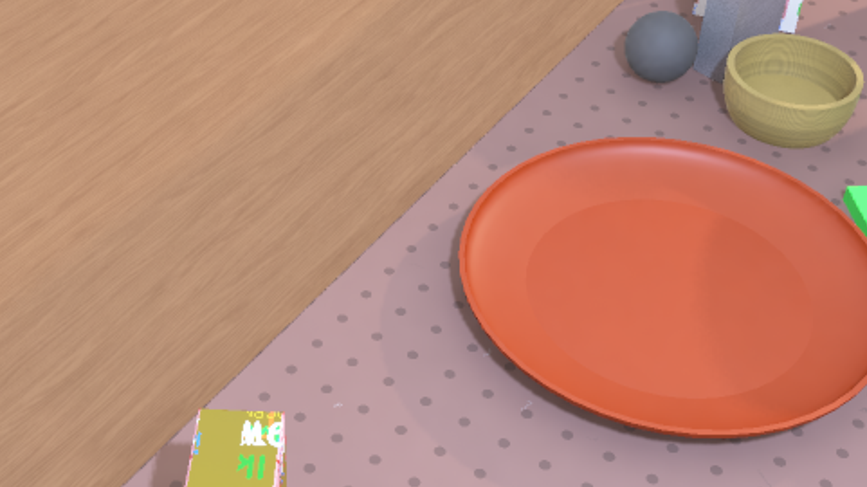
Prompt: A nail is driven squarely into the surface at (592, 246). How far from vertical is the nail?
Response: 0 degrees

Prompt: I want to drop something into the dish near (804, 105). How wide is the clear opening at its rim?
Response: 0.06 meters

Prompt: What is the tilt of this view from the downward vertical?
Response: 48 degrees

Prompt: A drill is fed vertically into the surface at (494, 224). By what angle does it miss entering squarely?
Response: 25 degrees

